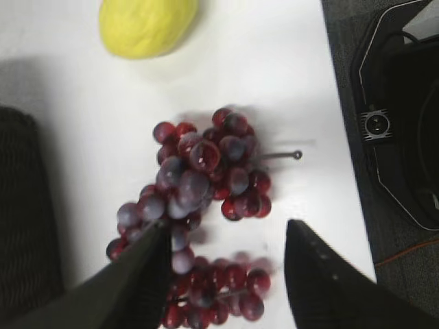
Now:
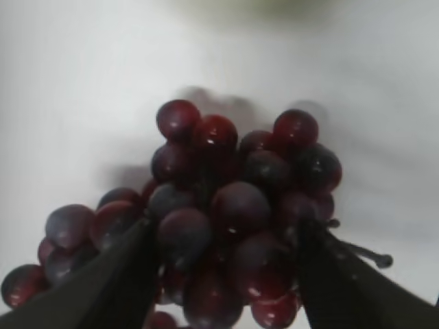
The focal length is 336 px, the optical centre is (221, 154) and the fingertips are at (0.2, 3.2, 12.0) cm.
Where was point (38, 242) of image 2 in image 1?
[115, 226]
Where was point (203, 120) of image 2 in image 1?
[176, 128]
